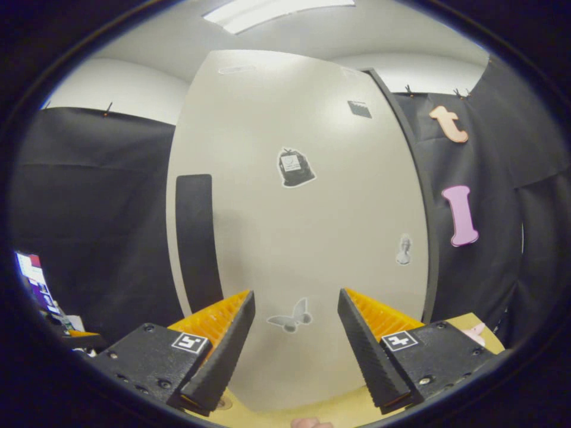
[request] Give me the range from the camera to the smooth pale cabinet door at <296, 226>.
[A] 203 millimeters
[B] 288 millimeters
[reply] A
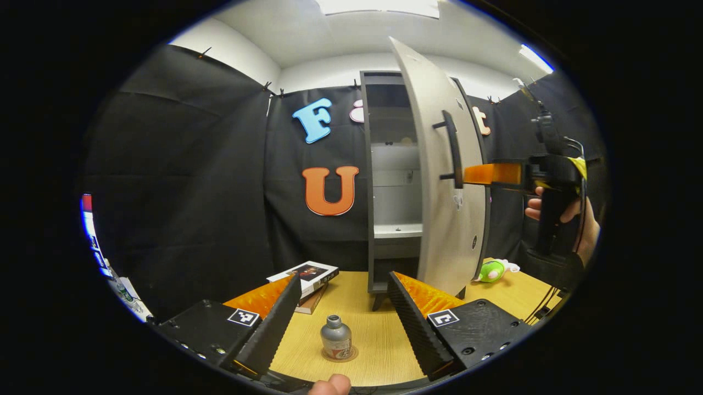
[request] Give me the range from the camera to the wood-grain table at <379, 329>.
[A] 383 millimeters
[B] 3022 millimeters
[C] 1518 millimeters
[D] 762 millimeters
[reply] A
